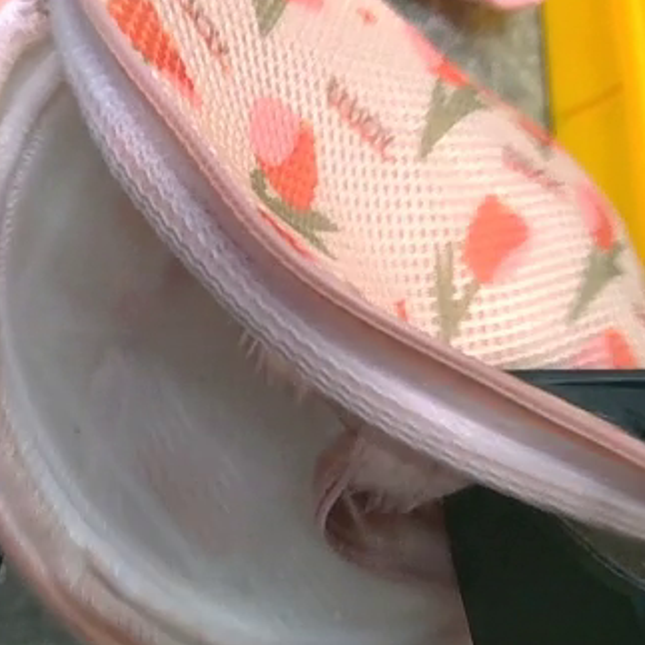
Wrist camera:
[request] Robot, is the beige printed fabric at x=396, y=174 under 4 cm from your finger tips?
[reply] No.
